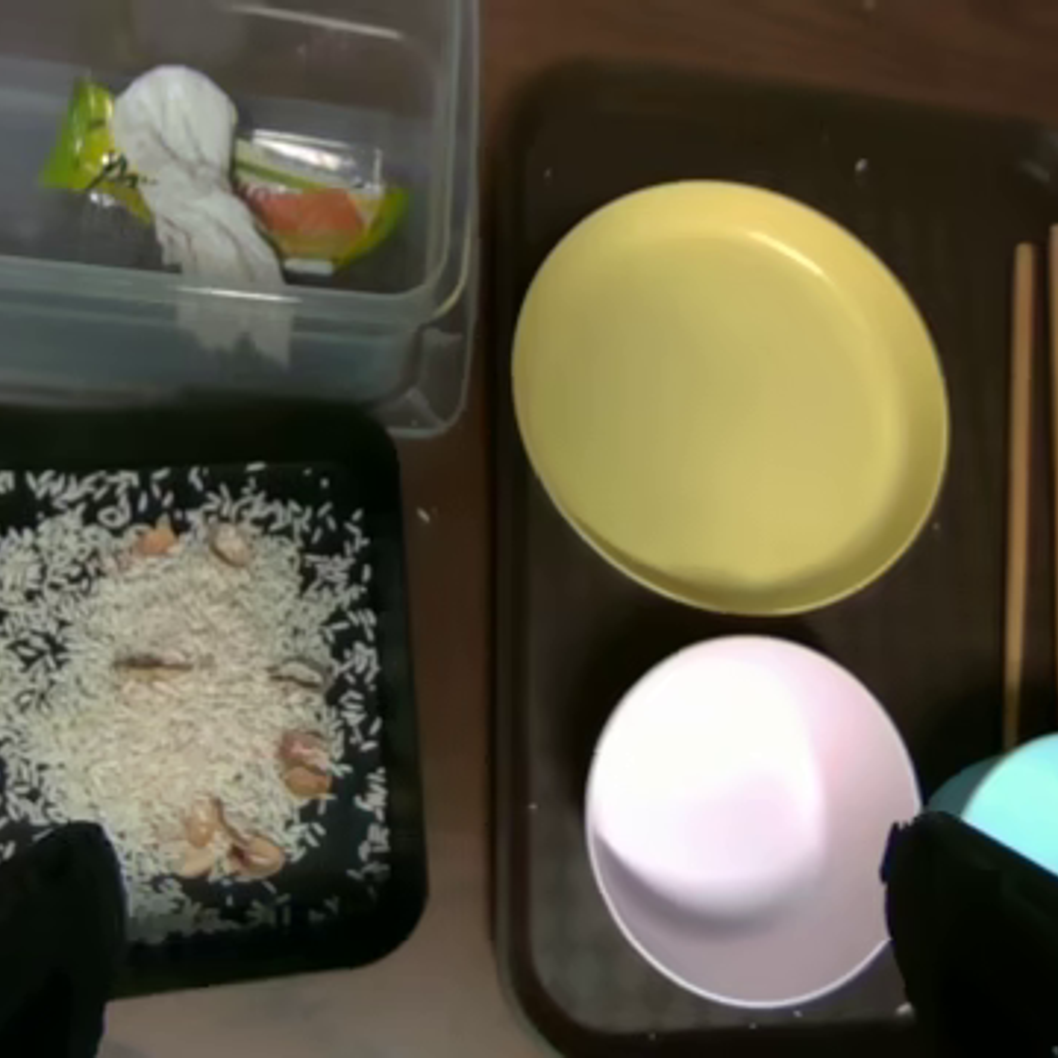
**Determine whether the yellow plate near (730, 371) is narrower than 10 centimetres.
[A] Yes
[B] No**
B

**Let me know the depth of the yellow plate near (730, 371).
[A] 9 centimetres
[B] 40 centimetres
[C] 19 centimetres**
B

